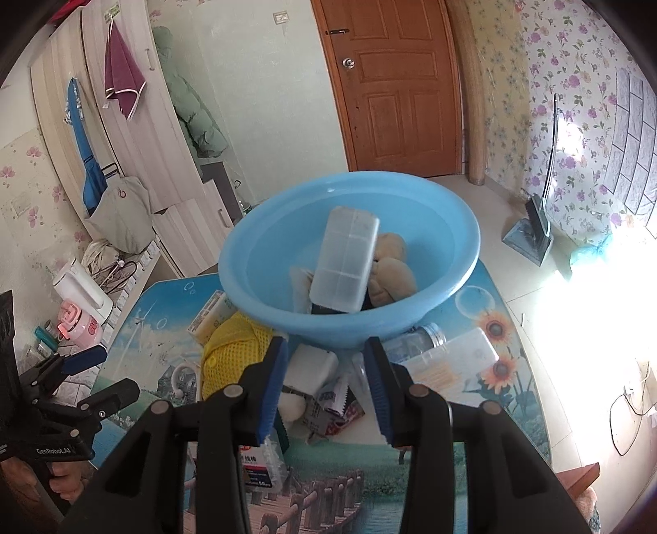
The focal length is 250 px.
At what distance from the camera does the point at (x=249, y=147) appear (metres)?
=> 1.382 metres
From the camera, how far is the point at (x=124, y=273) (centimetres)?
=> 73.2 centimetres
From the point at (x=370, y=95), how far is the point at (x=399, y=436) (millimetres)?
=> 1665 millimetres
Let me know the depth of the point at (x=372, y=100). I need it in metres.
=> 1.259 metres
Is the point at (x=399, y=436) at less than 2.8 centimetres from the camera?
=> No
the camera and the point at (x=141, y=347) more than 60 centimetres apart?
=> No
